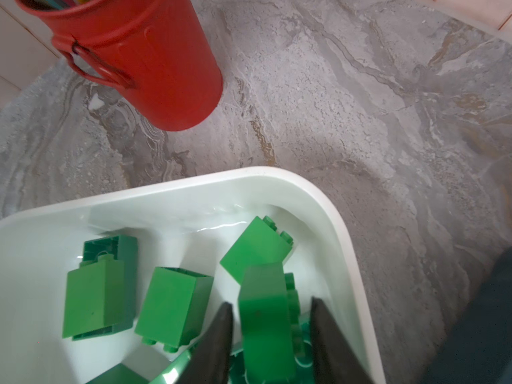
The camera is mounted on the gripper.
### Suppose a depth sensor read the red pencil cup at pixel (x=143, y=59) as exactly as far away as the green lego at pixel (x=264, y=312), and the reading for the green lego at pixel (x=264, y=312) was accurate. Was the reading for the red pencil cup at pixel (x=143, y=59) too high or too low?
too low

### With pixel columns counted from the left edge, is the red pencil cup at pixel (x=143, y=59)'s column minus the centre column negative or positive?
negative

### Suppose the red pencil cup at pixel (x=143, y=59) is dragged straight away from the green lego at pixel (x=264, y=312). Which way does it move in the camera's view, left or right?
left

